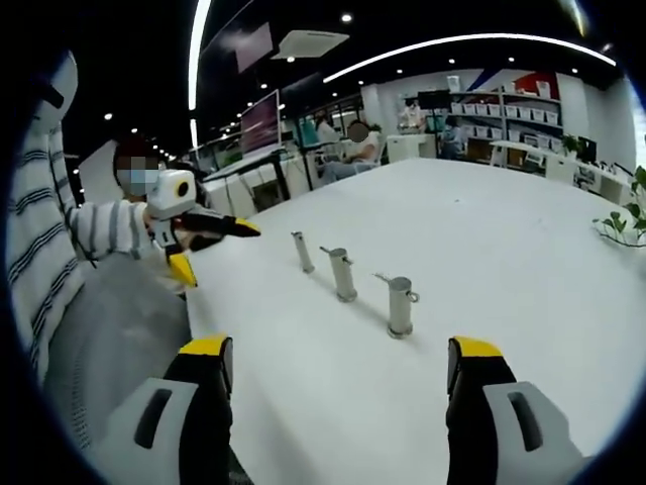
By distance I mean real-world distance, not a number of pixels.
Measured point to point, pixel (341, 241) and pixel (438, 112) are 5444 millimetres apart.
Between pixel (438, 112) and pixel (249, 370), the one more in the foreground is pixel (249, 370).
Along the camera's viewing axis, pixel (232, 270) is 369 millimetres out.
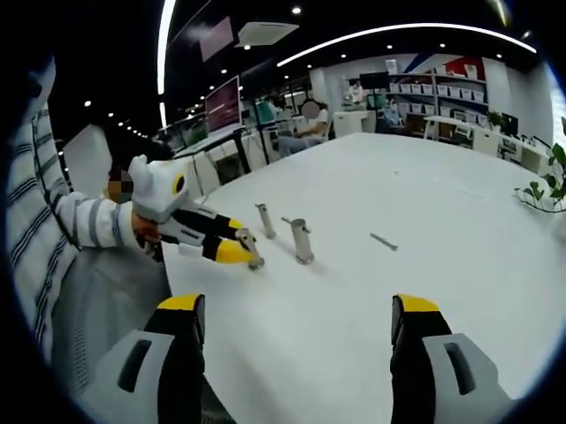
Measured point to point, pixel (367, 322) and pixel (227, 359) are 158 millimetres apart.
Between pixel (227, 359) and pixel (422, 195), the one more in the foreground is pixel (227, 359).
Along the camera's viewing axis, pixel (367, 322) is 164 millimetres out.
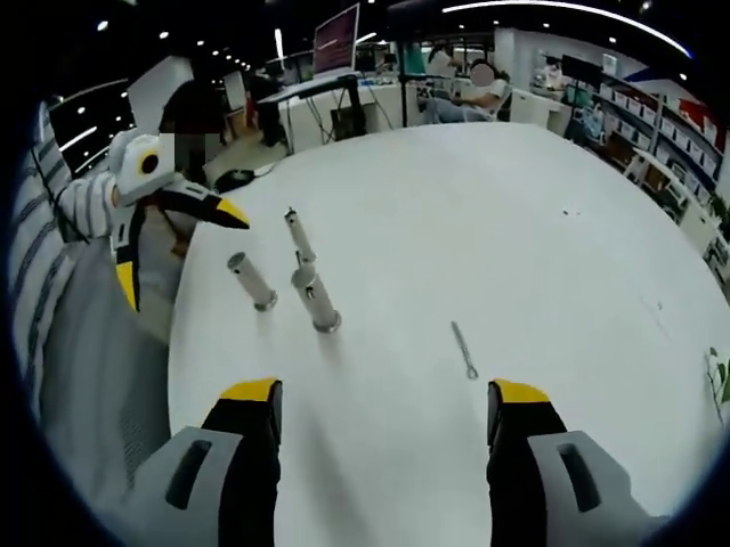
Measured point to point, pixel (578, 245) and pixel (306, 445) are 382 millimetres apart.
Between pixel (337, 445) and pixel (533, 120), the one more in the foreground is pixel (337, 445).
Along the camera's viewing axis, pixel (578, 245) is 242 millimetres out.
